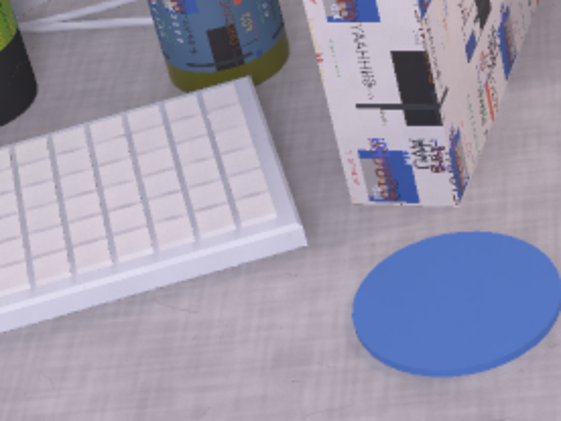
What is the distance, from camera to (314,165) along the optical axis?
0.993 meters

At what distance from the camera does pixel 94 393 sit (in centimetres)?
89.7

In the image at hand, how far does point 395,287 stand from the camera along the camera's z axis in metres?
0.905

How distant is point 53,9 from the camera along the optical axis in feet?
3.805

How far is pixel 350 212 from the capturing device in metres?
0.959

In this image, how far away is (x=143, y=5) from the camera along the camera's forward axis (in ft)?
3.749

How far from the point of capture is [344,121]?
0.933 meters
